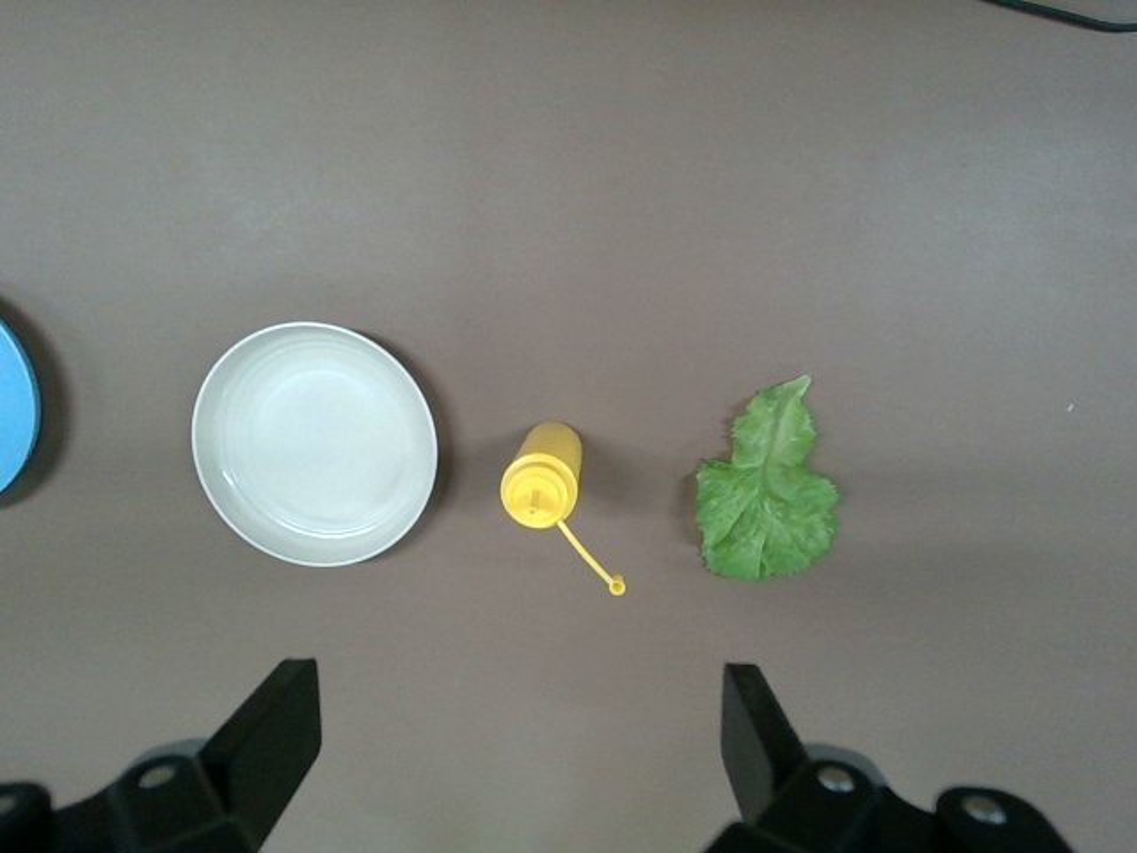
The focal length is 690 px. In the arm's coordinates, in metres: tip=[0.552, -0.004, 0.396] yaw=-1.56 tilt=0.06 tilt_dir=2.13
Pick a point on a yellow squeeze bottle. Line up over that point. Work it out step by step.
Yellow squeeze bottle: at (542, 475)
Spot straight below the gripper: (579, 433)
Error right in the image ≈ -0.018 m
Error up in the image ≈ -0.005 m
Image right, in the arm's axes = (cos(yaw), sin(yaw)) = (cos(-1.56), sin(-1.56)) = (0.011, -1.000)
Image up, in the arm's axes = (-sin(yaw), cos(yaw)) = (1.000, 0.011)
Move = error right × image right + error up × image up = -0.018 × (0.011, -1.000) + (-0.005) × (1.000, 0.011) = (-0.005, 0.018) m
Goal = tip + move = (0.552, -0.004) + (-0.005, 0.018) = (0.547, 0.014) m
Length of the move = √((-0.005)² + 0.018²) = 0.019 m
Lined up to begin with (within 0.02 m)? 0.019 < 0.02, so yes
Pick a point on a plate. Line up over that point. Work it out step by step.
Plate: at (313, 425)
Spot straight below the gripper: (579, 433)
Error right in the image ≈ -0.218 m
Error up in the image ≈ 0.006 m
Image right, in the arm's axes = (cos(yaw), sin(yaw)) = (cos(-1.56), sin(-1.56)) = (0.011, -1.000)
Image up, in the arm's axes = (-sin(yaw), cos(yaw)) = (1.000, 0.011)
Move = error right × image right + error up × image up = -0.218 × (0.011, -1.000) + 0.006 × (1.000, 0.011) = (0.004, 0.218) m
Goal = tip + move = (0.552, -0.004) + (0.004, 0.218) = (0.556, 0.214) m
Length of the move = √(0.004² + 0.218²) = 0.218 m
Lined up to begin with (within 0.02 m)? 0.218 ≥ 0.02, so no
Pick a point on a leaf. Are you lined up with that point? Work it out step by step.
Leaf: at (764, 514)
Spot straight below the gripper: (579, 433)
Error right in the image ≈ 0.146 m
Error up in the image ≈ -0.067 m
Image right, in the arm's axes = (cos(yaw), sin(yaw)) = (cos(-1.56), sin(-1.56)) = (0.011, -1.000)
Image up, in the arm's axes = (-sin(yaw), cos(yaw)) = (1.000, 0.011)
Move = error right × image right + error up × image up = 0.146 × (0.011, -1.000) + (-0.067) × (1.000, 0.011) = (-0.065, -0.147) m
Goal = tip + move = (0.552, -0.004) + (-0.065, -0.147) = (0.487, -0.151) m
Length of the move = √((-0.065)² + (-0.147)²) = 0.161 m
Lined up (within 0.02 m)? 0.161 ≥ 0.02, so no
